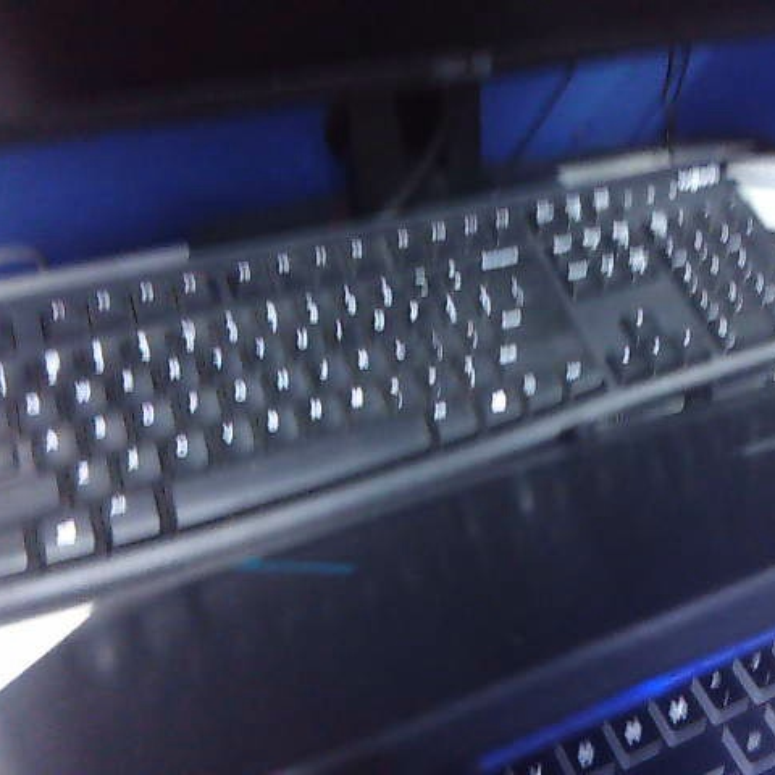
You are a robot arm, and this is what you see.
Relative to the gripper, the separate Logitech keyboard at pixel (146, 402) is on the left.
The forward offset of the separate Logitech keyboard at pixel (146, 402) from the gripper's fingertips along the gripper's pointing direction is 0.208 metres.
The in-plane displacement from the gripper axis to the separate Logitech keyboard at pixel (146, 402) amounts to 0.140 metres to the left and 0.079 metres down.
